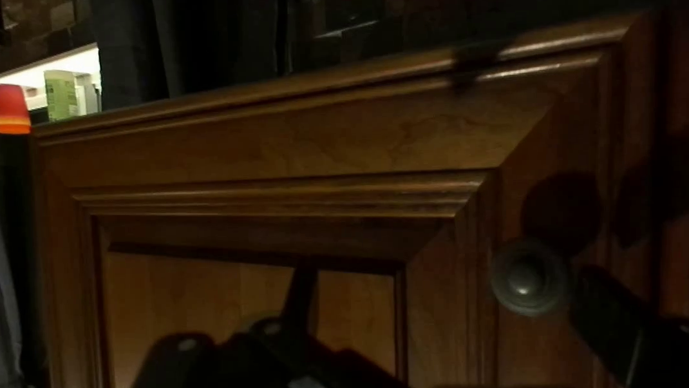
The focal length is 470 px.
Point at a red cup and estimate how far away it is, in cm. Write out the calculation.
Position in the image: (11, 108)
Opposite edges: (13, 84), (13, 135)
Size in the image = 135 - 84 = 51 px
Real size ≈ 13.0 cm
Depth = focal length · real size / size in the image = 470 · 13.0 / 51 = 119.8 cm
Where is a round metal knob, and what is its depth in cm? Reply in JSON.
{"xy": [528, 278], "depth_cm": 16.4}
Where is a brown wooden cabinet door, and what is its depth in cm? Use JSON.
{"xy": [339, 148], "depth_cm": 23.2}
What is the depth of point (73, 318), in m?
0.395
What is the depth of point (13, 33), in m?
1.157
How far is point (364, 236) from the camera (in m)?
0.236
